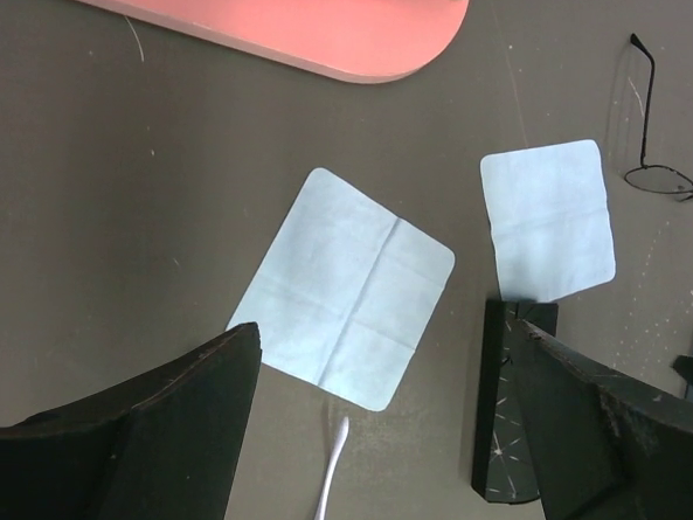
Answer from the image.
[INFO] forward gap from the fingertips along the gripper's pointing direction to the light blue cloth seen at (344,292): 5 inches.
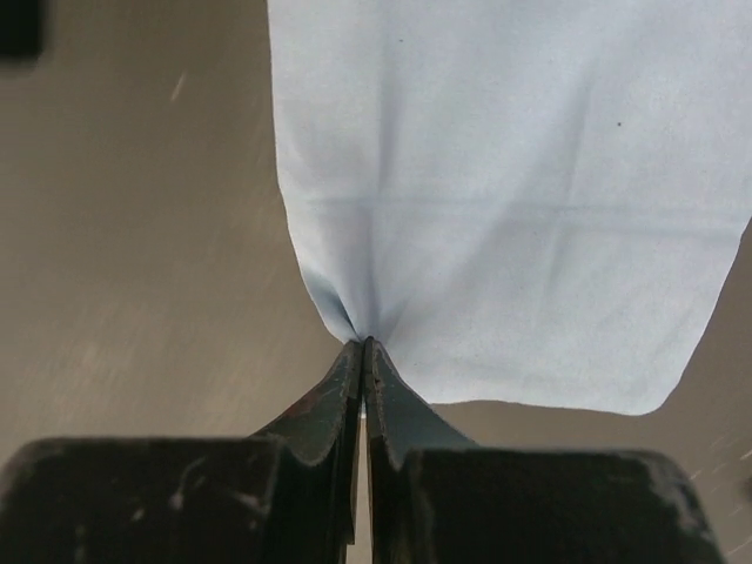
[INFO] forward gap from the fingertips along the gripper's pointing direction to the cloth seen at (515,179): 1 inch.
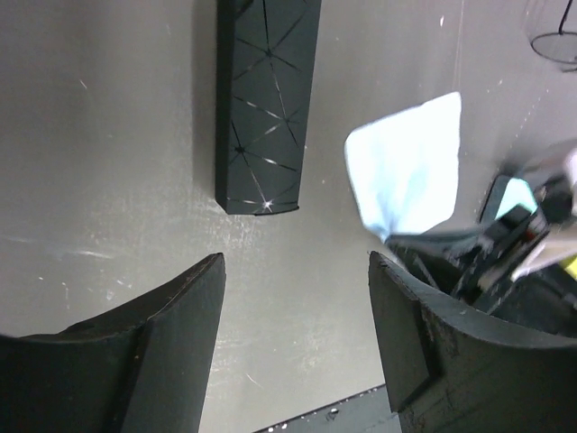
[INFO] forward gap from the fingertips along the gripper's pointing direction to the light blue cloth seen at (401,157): 7 inches.
